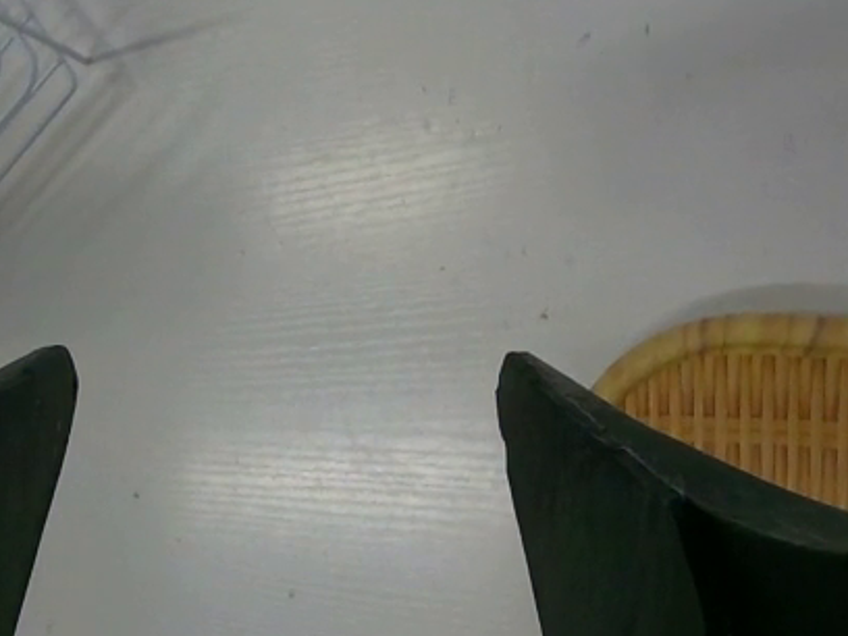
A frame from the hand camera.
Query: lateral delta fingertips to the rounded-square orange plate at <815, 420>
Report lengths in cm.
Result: 15.8 cm to the right
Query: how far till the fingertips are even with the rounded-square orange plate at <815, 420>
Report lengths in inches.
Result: 1.6 in
